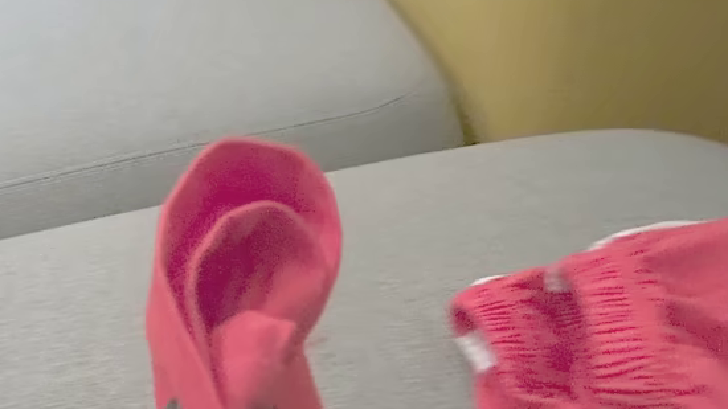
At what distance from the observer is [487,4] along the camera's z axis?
23.35 inches

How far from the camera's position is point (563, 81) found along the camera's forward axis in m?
0.56

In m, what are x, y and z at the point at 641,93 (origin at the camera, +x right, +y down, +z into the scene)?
(0.193, -0.074, 0.550)

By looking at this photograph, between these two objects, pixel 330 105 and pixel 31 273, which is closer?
pixel 31 273

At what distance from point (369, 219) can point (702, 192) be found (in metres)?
0.17

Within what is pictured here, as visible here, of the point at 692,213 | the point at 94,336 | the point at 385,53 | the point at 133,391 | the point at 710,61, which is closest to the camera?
the point at 133,391

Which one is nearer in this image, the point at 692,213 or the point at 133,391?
the point at 133,391

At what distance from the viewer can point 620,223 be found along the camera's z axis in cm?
35.6

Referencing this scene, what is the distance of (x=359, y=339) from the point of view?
27.8cm

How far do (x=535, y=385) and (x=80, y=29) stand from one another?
1.909 feet

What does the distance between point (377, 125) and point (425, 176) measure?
0.534ft

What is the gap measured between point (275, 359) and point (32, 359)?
0.22 metres

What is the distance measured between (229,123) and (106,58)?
0.504ft

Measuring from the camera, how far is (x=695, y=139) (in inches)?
18.03

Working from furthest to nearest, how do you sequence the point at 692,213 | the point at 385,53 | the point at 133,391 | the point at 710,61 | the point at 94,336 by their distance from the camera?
1. the point at 385,53
2. the point at 710,61
3. the point at 692,213
4. the point at 94,336
5. the point at 133,391

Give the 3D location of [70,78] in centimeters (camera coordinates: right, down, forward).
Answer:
(-25.5, -11.4, 57.0)

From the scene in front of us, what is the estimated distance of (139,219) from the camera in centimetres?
38.5

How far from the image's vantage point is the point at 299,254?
10.9cm

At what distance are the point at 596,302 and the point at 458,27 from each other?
0.47 m

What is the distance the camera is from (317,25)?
2.077ft

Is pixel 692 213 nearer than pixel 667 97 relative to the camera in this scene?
Yes

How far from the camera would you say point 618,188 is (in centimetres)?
38.5

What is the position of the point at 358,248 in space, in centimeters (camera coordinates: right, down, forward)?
(-0.3, 2.2, 33.7)
